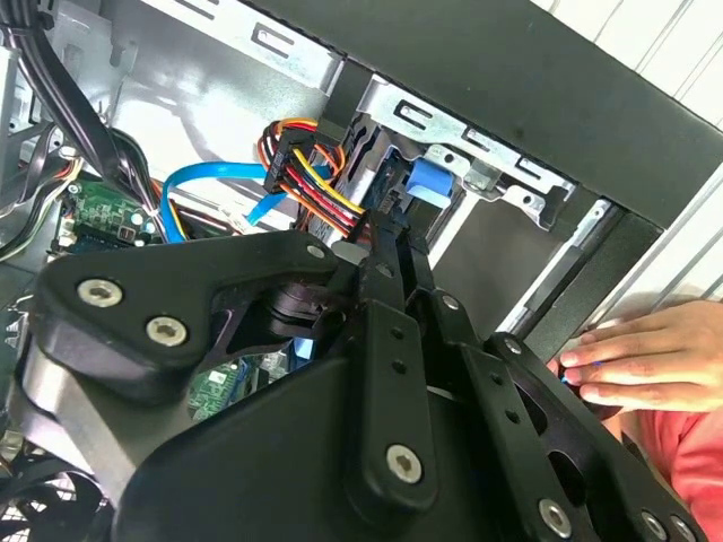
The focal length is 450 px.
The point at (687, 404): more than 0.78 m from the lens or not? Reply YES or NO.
NO
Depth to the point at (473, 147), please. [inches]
It's about 5.8 in away.
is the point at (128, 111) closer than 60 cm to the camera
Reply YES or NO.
YES
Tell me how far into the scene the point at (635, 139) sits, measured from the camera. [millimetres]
Its depth is about 146 mm.
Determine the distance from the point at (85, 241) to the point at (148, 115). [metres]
Straight line: 0.095 m.
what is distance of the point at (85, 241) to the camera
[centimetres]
Approximately 30.2 cm.
